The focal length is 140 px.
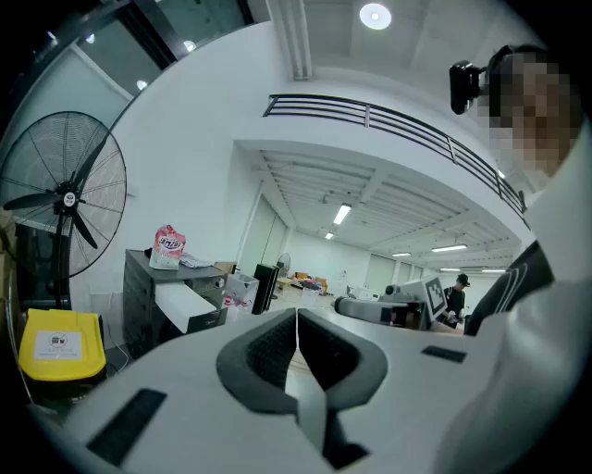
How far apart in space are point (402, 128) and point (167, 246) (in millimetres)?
3011

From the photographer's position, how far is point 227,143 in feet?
5.041

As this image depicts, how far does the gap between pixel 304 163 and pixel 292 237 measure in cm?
424.9

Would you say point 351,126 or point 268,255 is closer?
point 351,126

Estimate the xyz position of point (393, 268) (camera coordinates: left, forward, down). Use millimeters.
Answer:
(-4520, 5562, 1393)

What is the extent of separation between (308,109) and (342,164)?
1038mm

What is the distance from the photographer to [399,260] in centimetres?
557.7

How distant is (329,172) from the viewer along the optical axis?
7.438 feet

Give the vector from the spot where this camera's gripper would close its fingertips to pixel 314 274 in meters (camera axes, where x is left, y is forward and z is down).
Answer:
(-0.855, 5.771, 1.498)

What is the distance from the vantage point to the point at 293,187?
317.4 centimetres

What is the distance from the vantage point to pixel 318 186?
282.6cm

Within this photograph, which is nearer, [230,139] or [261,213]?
[230,139]

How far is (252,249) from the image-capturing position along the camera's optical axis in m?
3.434

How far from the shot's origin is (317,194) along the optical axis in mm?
3174

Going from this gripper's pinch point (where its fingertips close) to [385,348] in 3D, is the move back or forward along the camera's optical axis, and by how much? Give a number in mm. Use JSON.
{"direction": "back", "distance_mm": 65}

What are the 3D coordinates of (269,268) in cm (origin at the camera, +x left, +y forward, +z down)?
(51.8, 280.4, 60.5)

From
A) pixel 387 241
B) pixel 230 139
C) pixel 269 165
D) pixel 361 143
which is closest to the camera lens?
pixel 361 143

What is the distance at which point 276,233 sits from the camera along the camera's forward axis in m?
4.949

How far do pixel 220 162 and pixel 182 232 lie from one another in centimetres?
99.6

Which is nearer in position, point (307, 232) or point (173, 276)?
point (173, 276)

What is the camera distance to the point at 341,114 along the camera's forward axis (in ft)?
5.329

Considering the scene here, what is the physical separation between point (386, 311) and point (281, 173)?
9.814 feet

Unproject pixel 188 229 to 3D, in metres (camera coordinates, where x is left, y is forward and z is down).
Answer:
(1.201, 1.351, -0.107)

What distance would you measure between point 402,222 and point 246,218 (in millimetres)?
3641

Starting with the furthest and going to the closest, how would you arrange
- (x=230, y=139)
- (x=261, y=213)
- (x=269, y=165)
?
(x=261, y=213) → (x=269, y=165) → (x=230, y=139)

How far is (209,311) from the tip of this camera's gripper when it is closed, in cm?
62.8

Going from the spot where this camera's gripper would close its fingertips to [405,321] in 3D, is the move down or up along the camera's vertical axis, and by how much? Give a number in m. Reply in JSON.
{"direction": "down", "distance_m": 0.073}
